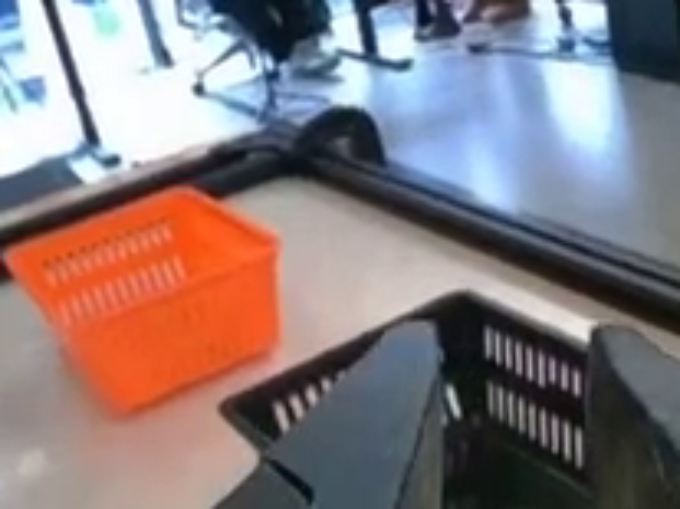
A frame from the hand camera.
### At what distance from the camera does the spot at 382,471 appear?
roughly 7.4 cm

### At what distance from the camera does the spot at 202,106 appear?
roughly 342.6 cm

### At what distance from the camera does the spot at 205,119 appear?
roughly 326.1 cm

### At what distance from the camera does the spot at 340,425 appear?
roughly 8.2 cm

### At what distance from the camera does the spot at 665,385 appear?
roughly 8.9 cm

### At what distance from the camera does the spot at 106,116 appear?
roughly 344.2 cm

